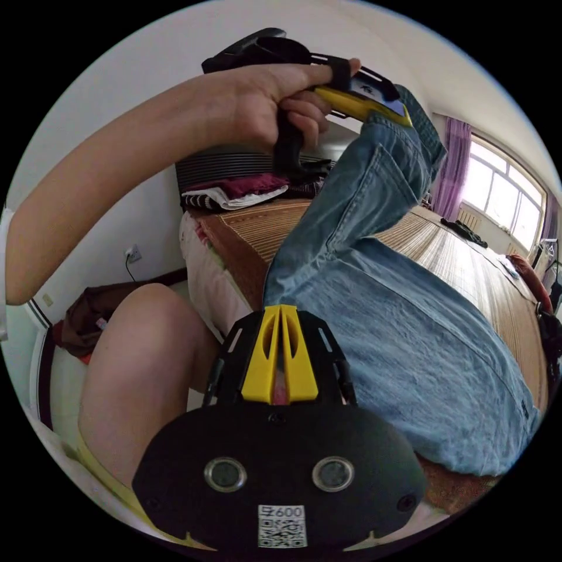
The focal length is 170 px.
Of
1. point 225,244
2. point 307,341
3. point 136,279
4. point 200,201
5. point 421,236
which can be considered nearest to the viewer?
point 307,341

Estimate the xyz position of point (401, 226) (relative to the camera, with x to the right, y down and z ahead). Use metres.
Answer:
(0.469, -0.237, 0.499)

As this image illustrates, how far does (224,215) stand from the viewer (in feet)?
1.572

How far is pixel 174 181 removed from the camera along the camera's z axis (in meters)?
0.710

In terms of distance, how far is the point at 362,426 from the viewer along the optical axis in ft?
0.126

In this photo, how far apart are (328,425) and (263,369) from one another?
37mm

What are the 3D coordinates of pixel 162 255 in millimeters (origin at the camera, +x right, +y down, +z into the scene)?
(-790, -230, 966)

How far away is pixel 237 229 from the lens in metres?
0.384

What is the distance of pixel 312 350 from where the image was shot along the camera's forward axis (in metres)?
0.078

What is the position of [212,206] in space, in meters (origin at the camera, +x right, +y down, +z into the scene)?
(-0.226, -0.286, 0.513)

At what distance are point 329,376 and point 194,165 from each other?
3.310ft

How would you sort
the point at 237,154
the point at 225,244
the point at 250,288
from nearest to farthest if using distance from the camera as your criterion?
the point at 250,288, the point at 225,244, the point at 237,154

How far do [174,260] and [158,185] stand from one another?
1.724 ft

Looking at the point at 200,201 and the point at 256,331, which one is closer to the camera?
the point at 256,331

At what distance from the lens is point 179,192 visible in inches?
28.45

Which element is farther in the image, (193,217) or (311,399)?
(193,217)

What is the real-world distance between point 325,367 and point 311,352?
1.0 centimetres

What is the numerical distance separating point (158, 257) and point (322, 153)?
4.521 feet

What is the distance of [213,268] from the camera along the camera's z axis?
1.084 ft

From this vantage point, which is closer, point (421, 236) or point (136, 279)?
point (421, 236)

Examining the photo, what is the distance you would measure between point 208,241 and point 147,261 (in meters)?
0.914

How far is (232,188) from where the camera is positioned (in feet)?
1.578

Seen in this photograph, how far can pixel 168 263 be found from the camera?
1.024m
